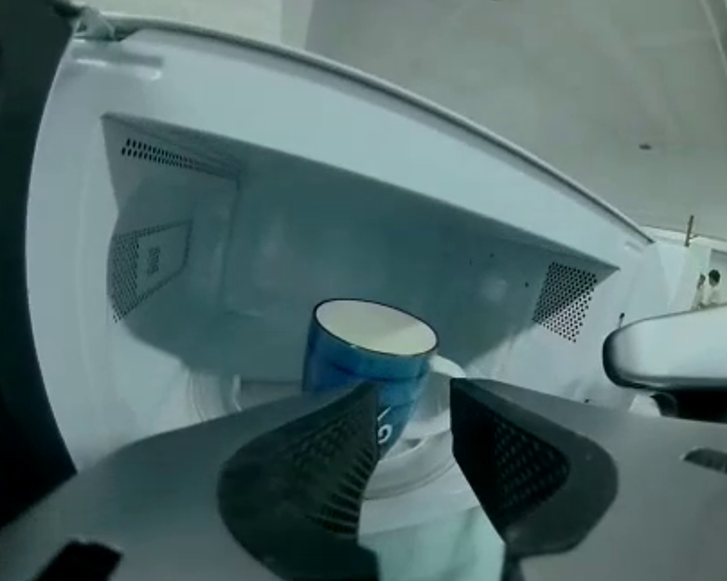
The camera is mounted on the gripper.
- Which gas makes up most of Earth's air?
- Nitrogen
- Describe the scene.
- A blue mug with a white inside and a white handle stands in what looks like a microwave with pale walls and perforated vents. Two dark gripper fingers reach in from the bottom of the view.
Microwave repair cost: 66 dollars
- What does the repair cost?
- 66 dollars
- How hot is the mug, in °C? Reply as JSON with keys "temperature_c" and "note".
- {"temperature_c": null, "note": "Can't tell from a photo"}
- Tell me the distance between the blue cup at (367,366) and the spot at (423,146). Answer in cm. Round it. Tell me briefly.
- Approximately 11 cm.
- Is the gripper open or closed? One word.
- Open
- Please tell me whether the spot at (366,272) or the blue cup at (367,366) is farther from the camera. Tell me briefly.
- The farther one is the spot at (366,272).
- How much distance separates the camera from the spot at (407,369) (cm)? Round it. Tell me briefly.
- Looks like 14 cm.
